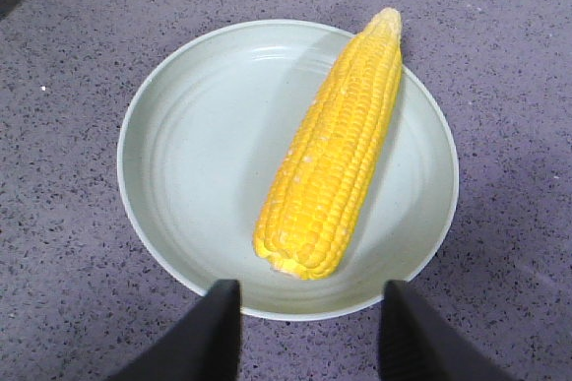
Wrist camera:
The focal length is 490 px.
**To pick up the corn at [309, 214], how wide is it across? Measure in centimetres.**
4.5 centimeters.

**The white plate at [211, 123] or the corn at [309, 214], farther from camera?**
The white plate.

